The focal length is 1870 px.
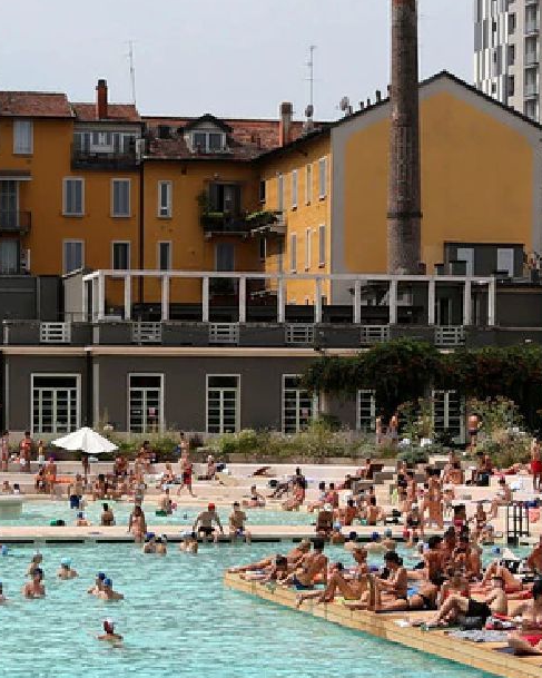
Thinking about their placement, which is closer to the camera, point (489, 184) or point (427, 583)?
point (427, 583)

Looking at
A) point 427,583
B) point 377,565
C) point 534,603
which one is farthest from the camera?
point 377,565

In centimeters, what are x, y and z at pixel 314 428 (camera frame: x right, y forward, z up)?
(125, 5380, -256)

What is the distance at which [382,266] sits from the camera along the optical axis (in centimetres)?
6803

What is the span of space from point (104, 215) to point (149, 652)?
5435 centimetres

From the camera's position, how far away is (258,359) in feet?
188

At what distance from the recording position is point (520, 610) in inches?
985

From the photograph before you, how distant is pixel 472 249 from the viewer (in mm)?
68692

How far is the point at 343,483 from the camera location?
47.6 metres

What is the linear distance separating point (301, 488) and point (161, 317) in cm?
1466

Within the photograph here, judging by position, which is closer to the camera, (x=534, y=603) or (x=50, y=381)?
(x=534, y=603)

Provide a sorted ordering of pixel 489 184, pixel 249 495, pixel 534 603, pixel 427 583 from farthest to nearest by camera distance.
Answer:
1. pixel 489 184
2. pixel 249 495
3. pixel 427 583
4. pixel 534 603

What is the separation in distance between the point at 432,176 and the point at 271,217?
9.68 metres

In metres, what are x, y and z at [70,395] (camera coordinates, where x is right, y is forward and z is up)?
(-6.18, 58.04, -1.76)

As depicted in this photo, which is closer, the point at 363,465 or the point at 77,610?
the point at 77,610

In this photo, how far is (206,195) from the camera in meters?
78.6

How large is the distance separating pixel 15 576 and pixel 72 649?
28.9 ft

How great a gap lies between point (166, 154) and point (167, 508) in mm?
37158

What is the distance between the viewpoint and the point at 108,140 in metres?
79.4

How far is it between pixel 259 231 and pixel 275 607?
4780 cm

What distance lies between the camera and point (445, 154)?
68.9 meters

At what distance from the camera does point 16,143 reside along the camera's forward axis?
77350mm

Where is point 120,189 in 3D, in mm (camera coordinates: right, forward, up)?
(-6226, 78375, 6176)
